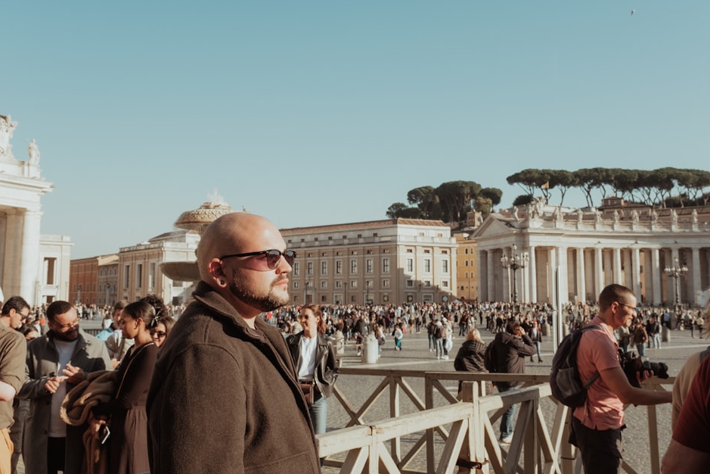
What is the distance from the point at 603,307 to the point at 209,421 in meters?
2.89

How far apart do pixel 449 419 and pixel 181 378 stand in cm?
186

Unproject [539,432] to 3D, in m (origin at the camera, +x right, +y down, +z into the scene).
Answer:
(1.16, 1.23, 4.24)

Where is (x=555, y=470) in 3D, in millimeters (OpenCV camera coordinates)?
(1295, 1508, 4346)

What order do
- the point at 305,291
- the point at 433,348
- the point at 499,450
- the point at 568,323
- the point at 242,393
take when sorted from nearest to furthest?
the point at 242,393
the point at 499,450
the point at 433,348
the point at 568,323
the point at 305,291

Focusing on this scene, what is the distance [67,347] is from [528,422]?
118 inches

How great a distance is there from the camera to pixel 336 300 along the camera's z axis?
7800 cm

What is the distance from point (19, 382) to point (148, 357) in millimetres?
617

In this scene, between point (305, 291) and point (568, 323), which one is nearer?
point (568, 323)

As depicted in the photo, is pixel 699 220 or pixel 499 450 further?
pixel 699 220

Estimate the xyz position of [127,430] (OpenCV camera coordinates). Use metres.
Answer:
(-1.13, 0.96, 3.35)

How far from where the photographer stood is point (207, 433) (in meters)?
1.60

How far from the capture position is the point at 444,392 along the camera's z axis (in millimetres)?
5593

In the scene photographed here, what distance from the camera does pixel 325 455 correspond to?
8.22ft

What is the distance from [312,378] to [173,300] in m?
69.0

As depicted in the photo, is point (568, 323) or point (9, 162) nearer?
point (568, 323)

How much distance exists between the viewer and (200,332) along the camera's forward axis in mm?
1723

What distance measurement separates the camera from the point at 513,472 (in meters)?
3.90

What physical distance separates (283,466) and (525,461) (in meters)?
2.88

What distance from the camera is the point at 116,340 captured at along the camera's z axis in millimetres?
7143

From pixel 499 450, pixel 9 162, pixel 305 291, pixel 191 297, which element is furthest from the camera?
pixel 305 291

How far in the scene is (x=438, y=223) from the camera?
79.1m

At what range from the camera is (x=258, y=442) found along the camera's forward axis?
1742mm
